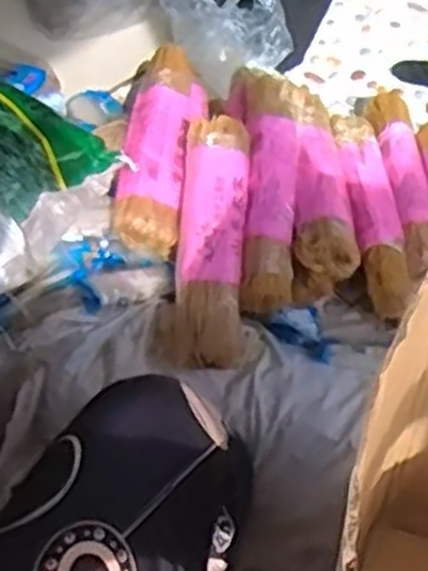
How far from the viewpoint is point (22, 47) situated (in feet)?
5.033

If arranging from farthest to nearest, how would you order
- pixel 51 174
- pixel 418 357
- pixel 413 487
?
pixel 51 174 > pixel 413 487 > pixel 418 357

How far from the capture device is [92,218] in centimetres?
116.0

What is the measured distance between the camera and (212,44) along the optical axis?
1.406 m

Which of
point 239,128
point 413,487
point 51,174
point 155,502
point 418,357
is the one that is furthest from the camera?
point 239,128

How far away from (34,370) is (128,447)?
53.5 cm

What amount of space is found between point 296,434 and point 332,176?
0.386m

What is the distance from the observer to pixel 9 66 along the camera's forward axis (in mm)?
1548

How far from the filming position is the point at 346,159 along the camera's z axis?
1222 millimetres

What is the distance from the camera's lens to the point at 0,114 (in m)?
1.093

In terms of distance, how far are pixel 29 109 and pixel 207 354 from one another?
404 mm

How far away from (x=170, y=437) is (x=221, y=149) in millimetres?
644

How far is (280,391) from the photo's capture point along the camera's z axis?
1038 millimetres

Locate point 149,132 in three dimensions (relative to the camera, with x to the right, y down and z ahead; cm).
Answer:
(-9.3, -22.0, 119.3)

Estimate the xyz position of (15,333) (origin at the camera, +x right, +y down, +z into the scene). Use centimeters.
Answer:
(-25.2, 5.8, 110.3)

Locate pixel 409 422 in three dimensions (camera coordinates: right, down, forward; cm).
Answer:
(18.2, 12.6, 78.4)

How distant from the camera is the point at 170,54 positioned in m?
1.259

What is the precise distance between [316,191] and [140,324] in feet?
0.966

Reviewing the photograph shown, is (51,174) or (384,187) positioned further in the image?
(384,187)

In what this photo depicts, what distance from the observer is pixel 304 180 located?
1.147 meters

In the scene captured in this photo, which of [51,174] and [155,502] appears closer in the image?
[155,502]

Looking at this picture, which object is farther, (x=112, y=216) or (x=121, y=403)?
(x=112, y=216)

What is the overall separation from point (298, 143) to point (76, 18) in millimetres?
586
